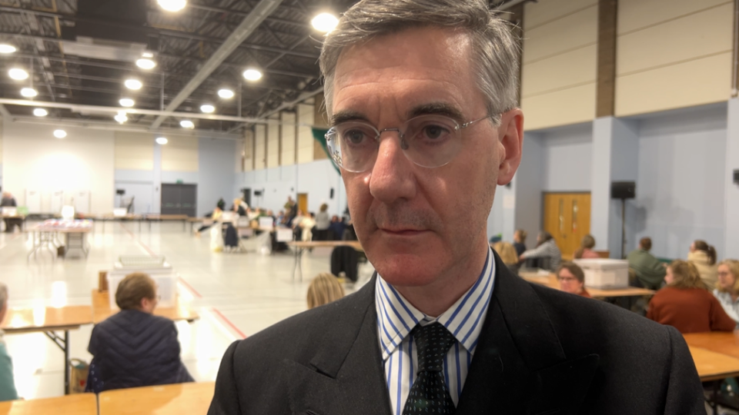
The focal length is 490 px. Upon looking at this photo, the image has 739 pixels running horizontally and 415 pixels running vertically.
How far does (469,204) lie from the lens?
2.59ft

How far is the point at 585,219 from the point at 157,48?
11572 millimetres

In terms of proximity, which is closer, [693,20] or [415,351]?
[415,351]

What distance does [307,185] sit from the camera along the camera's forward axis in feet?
71.3

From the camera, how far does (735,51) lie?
24.7 feet

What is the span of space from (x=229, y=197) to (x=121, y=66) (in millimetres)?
17867

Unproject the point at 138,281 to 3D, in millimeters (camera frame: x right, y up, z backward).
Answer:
(-1660, -533, -3539)

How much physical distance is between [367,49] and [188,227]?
26.2 metres

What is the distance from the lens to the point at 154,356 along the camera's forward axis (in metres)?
3.38

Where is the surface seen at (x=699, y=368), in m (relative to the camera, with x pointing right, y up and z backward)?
(2.07, -1.01, -3.10)

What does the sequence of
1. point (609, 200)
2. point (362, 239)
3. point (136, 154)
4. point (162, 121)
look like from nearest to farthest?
point (362, 239), point (609, 200), point (162, 121), point (136, 154)

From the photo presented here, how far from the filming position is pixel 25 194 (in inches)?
1105

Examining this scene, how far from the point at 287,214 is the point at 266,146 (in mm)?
11559

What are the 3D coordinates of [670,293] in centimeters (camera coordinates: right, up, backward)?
(275, -79, -449)

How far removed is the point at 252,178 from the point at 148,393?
2862cm

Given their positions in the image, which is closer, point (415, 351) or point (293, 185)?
point (415, 351)

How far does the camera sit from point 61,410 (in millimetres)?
2434

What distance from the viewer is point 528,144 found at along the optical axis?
12.2 m

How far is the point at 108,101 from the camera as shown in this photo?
970 inches

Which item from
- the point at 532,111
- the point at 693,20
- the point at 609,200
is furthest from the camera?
the point at 532,111

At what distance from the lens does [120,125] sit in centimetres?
2961

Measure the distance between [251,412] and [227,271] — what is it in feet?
36.0

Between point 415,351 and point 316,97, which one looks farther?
point 316,97
